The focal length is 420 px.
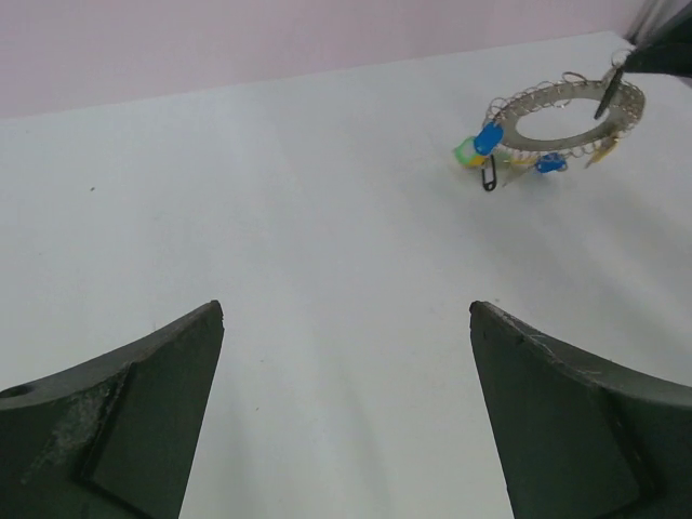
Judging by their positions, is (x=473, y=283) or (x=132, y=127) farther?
(x=132, y=127)

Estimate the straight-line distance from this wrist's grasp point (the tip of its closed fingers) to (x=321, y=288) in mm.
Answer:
289

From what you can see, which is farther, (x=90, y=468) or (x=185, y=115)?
(x=185, y=115)

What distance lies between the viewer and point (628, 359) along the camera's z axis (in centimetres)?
40.9

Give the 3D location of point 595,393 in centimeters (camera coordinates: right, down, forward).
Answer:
(4.4, 2.4, 7.6)

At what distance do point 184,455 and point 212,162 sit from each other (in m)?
0.475

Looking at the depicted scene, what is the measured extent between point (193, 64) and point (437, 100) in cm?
36.0

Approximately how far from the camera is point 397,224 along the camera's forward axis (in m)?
0.495

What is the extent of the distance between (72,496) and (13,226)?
1.654 feet

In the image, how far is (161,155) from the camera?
537mm

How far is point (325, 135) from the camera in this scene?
57.9 cm

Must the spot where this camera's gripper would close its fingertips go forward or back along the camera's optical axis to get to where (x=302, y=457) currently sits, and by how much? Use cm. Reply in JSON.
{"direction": "forward", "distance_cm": 19.1}

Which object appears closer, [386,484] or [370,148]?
[386,484]

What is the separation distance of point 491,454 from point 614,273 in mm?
261

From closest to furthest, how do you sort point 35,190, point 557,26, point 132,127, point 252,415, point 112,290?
point 252,415 → point 112,290 → point 35,190 → point 132,127 → point 557,26

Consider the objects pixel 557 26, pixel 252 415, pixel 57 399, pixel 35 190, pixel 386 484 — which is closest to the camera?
pixel 57 399

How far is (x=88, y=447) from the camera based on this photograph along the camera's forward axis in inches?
2.91

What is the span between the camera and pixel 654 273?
1.544 ft

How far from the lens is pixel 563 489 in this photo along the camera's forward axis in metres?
0.087

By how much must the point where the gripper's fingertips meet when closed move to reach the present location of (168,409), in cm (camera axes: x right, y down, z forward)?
(-4.4, 1.9, -4.4)

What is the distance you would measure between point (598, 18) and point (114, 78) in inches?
32.47

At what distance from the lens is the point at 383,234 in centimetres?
48.5

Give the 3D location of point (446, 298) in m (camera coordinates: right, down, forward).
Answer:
(0.100, 0.038, 0.440)

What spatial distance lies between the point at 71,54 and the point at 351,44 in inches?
15.05

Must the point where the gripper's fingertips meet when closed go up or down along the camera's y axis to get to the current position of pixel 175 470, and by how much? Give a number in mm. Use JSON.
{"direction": "down", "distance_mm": 37}

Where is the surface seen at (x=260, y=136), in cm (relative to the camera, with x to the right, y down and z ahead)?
(-12.2, -17.1, 57.1)

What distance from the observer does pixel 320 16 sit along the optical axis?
0.599 m
